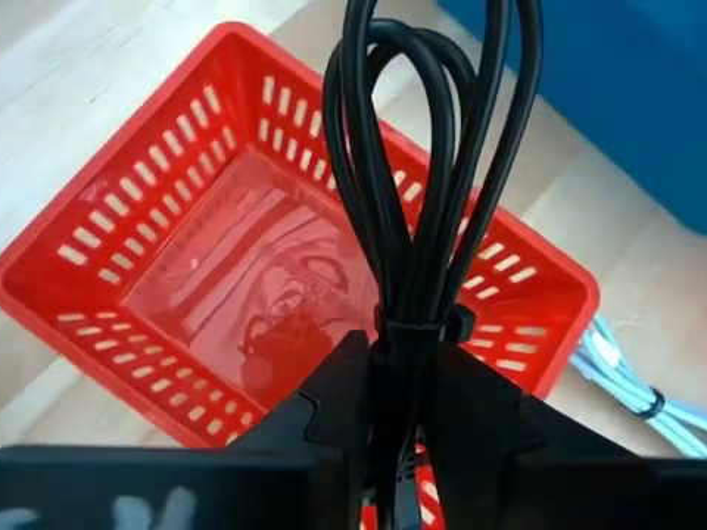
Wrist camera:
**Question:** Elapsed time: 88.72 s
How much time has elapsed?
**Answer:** 88.72 s

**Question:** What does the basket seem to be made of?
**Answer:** Red plastic

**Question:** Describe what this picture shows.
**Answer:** A dark gripper holds a bundled black cable above an empty red slotted basket on a pale wood-look surface, with a light blue cable bundle and part of a blue object to the right.

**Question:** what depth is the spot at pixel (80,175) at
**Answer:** 13.5 centimeters

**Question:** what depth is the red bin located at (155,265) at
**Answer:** 18.4 centimeters

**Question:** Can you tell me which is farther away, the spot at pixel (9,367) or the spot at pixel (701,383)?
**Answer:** the spot at pixel (701,383)

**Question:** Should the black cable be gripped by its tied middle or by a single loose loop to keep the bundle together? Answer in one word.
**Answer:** Middle

